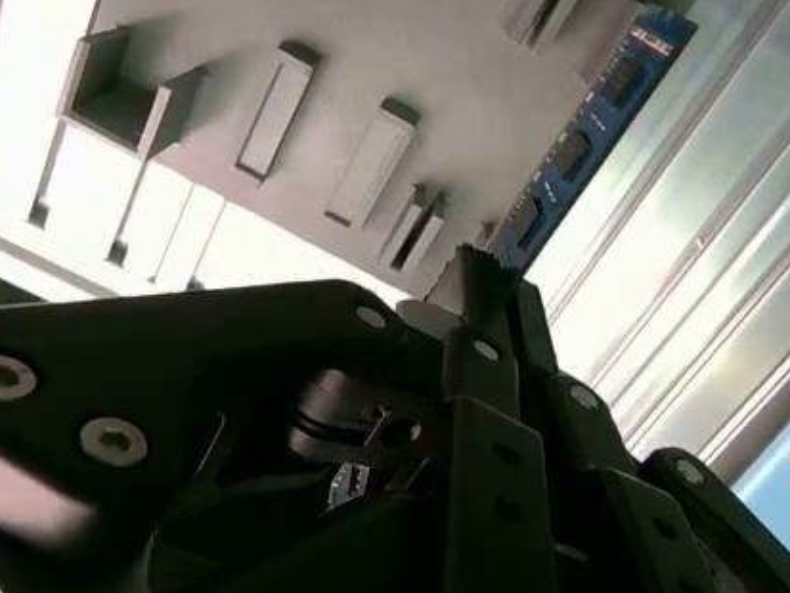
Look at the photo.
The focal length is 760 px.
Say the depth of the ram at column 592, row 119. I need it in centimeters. 15.6 centimeters.
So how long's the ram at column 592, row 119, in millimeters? 59 millimeters.
